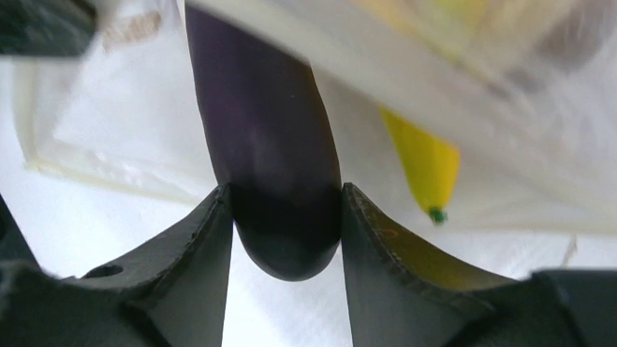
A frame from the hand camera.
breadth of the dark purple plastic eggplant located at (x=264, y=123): 0.044m
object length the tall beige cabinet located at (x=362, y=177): no tall beige cabinet in view
